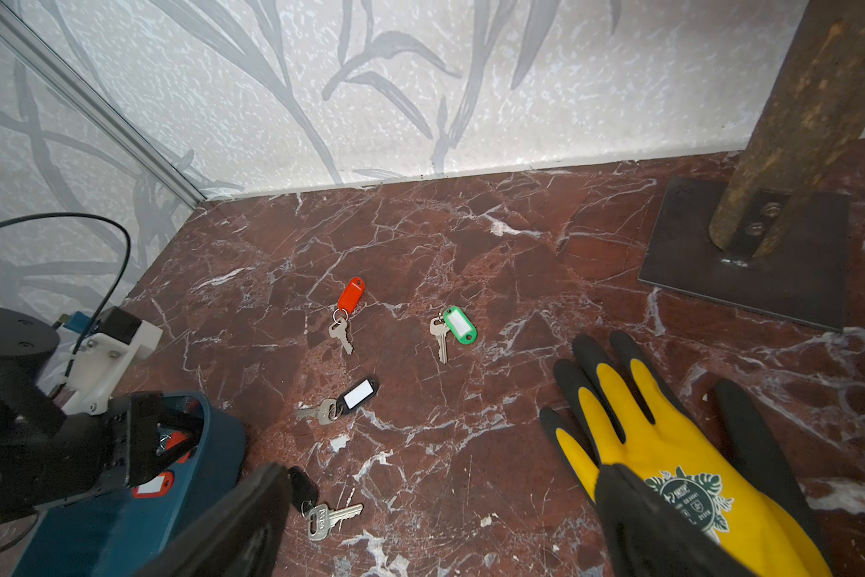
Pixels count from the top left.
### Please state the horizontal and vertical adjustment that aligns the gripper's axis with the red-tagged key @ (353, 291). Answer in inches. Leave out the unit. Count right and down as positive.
-5, 4

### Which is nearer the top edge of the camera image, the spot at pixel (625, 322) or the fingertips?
the spot at pixel (625, 322)

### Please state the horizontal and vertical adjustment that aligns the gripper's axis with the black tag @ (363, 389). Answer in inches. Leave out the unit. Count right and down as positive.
-3, 6

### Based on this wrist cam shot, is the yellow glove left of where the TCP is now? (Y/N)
N

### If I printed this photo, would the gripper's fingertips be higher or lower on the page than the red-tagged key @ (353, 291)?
lower

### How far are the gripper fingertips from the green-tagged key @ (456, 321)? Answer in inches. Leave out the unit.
10

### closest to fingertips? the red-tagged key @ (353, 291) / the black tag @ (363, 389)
black tag

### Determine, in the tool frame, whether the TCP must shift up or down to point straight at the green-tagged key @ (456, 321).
down

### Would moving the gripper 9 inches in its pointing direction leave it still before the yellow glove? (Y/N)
N

